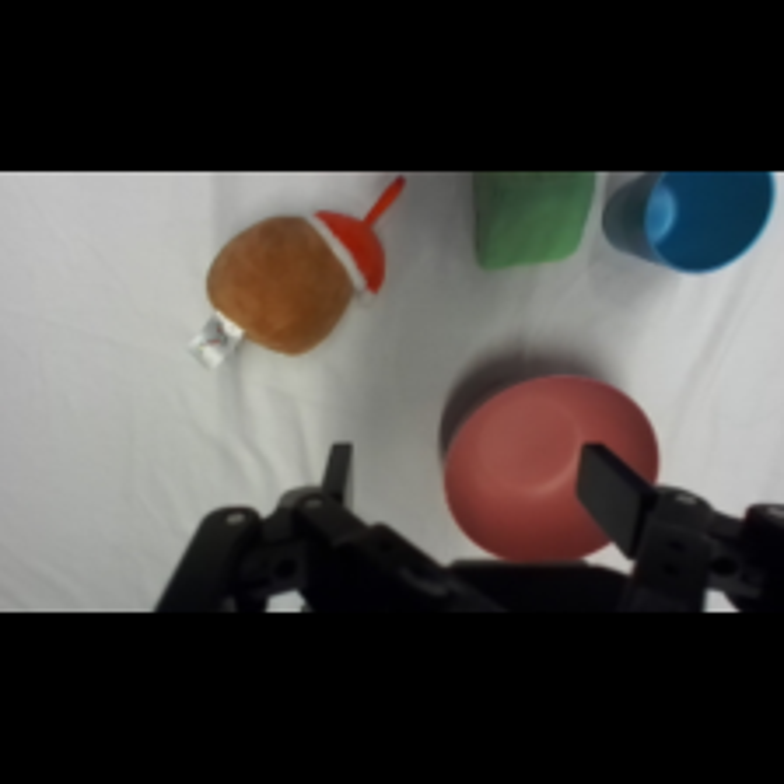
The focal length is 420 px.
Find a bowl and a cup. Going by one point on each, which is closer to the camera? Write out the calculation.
Bowl: at (547, 463), depth ~ 41.2 cm
Cup: at (694, 215), depth ~ 32.5 cm
Comparison: 32.5 < 41.2
Closer: cup
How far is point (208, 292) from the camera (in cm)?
31.2
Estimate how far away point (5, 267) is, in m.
0.37
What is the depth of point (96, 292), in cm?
37.3
